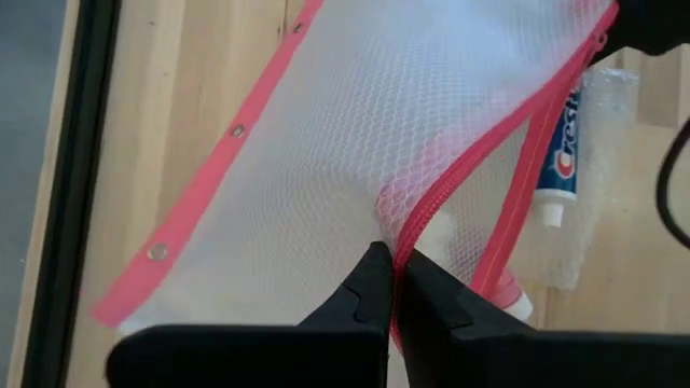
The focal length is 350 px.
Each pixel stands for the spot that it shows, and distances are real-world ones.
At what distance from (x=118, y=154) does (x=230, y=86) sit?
11.1cm

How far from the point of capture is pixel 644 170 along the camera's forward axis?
0.34m

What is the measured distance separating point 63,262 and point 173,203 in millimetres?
97

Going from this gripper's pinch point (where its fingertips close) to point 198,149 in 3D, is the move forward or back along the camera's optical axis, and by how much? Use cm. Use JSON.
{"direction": "forward", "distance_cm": 19.1}

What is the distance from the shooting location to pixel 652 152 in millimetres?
343

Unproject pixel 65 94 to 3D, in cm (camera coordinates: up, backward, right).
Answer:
(8.4, -28.3, -23.2)

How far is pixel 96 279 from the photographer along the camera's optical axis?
287mm

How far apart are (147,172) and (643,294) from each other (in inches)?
18.60

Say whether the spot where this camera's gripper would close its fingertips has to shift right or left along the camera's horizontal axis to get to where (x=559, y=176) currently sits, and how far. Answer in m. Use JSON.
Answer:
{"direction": "right", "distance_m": 0.178}

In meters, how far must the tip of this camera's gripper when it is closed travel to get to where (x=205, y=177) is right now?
0.23

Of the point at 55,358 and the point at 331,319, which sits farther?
the point at 55,358

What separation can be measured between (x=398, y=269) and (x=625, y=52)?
1.336 ft

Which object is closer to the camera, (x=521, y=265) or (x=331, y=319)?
(x=331, y=319)

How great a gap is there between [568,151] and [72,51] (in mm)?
439

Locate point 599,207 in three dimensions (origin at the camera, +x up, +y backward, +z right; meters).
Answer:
(-0.010, -0.334, 0.244)

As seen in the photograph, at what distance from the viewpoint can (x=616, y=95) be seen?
1.124ft

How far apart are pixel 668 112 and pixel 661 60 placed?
0.05 metres

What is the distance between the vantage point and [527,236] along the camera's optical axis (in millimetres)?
326

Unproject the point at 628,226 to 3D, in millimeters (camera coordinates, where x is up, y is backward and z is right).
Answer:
(-29, -336, 273)

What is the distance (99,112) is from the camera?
294 millimetres

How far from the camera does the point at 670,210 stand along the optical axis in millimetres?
342

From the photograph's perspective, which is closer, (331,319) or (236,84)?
(331,319)

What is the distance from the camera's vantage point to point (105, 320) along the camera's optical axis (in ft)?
0.94

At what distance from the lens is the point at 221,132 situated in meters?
0.30

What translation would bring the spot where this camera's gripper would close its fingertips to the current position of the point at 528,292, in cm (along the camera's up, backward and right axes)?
(-6.9, -21.1, 15.7)
